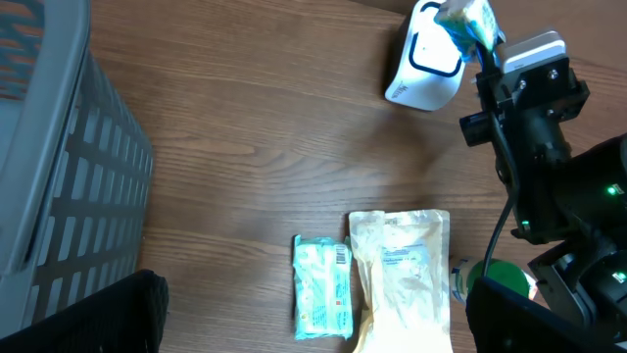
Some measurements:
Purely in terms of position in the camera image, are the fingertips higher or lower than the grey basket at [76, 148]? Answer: lower
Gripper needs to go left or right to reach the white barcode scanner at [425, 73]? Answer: right
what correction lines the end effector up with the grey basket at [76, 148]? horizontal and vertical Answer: 138 mm left; 7 mm up
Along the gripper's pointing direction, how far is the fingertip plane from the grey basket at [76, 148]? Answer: 101 mm
